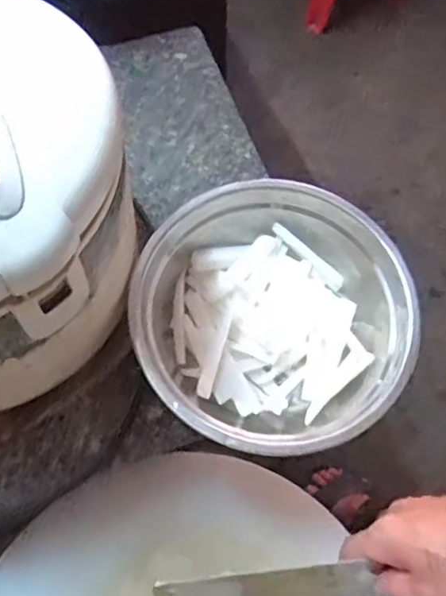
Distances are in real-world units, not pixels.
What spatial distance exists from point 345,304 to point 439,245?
1.015 m

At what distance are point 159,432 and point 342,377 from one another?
0.533ft

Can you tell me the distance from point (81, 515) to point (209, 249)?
0.258 metres

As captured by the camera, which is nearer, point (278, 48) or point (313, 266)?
point (313, 266)

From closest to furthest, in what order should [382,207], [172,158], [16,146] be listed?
1. [16,146]
2. [172,158]
3. [382,207]

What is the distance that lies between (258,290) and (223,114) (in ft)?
0.799

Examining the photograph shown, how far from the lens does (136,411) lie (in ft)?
1.769

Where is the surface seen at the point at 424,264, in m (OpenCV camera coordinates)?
(0.474, -0.081, 1.464)

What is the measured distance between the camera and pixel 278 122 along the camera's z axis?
1.634 meters

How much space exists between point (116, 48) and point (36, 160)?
42.1 centimetres

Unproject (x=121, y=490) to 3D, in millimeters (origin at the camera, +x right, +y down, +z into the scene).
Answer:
(-89, 169, 571)

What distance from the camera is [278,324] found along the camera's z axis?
21.70 inches

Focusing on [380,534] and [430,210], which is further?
[430,210]

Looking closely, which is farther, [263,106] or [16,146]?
[263,106]

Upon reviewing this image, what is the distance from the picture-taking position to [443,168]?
5.836ft

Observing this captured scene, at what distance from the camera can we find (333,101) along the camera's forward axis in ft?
5.822

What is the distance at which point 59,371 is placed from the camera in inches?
19.06

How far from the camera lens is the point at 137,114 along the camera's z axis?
0.672 metres

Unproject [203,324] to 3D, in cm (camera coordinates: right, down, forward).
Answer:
(-1.7, 2.2, 54.9)

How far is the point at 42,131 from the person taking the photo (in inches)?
14.23

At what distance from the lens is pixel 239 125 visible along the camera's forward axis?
67.9 cm

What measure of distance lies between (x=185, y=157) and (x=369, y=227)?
8.61 inches

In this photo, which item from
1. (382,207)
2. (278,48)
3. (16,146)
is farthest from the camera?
(278,48)
